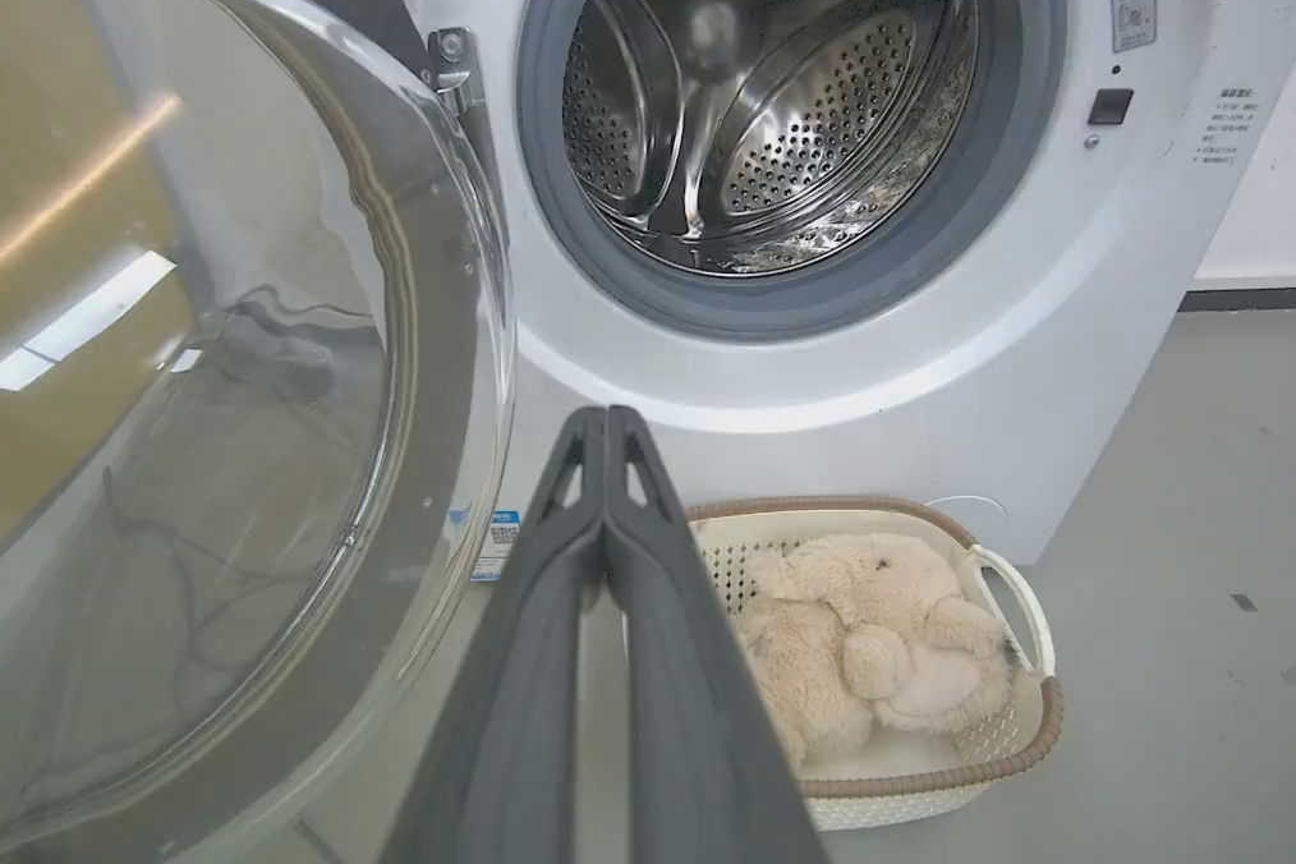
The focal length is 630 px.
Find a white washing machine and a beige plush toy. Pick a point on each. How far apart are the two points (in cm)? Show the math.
White washing machine: pixel (891, 366), depth ≈ 50.9 cm
Beige plush toy: pixel (881, 633), depth ≈ 47.7 cm
Gap across the image ≈ 20.8 cm
Depth gap = 50.9 − 47.7 = 3.2 cm
Straight-line distance = √(gap across the image² + depth gap²) = √(20.8² + 3.2²) = 21.0 cm
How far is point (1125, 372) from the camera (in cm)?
48.8
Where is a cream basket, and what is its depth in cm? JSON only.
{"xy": [1019, 738], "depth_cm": 42.3}
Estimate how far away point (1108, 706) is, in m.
0.554
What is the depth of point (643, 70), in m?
0.725
